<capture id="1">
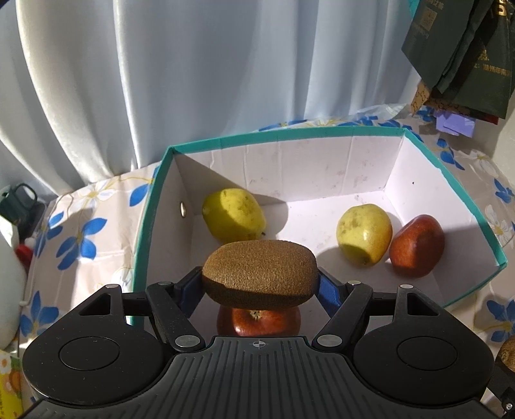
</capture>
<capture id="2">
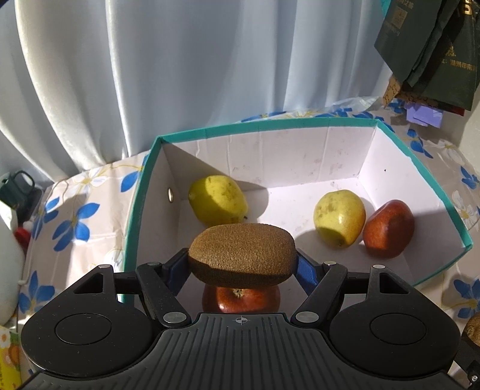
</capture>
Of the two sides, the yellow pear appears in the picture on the right.
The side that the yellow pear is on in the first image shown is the right.
